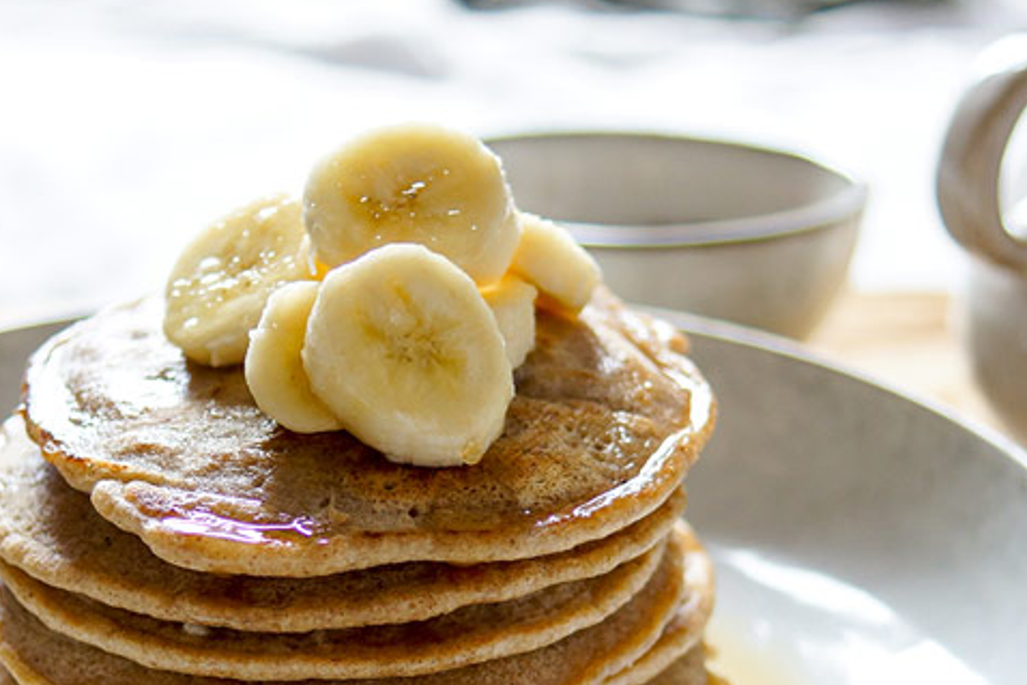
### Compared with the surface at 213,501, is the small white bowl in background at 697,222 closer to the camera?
No.

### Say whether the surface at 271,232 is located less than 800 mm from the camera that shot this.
Yes.

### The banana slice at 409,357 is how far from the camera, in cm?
About 39.7 cm.

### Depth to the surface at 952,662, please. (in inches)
About 18.8 in.

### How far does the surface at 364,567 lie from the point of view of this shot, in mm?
About 398 mm.

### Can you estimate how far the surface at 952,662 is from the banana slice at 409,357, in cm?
About 13.4 cm.

